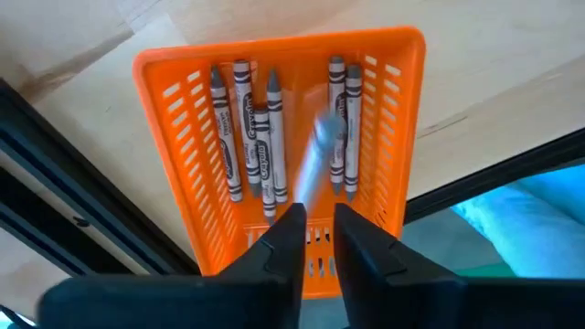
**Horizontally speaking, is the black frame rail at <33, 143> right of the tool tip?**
No

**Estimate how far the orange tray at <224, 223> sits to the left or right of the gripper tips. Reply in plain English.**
It comes to 2.2 inches left.

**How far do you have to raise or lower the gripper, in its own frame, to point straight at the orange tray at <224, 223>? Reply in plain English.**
Shift 1.8 inches down.

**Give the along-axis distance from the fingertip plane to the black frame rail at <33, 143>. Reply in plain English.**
2.8 inches along the approach axis.

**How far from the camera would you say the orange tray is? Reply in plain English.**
It's about 7.6 inches away.

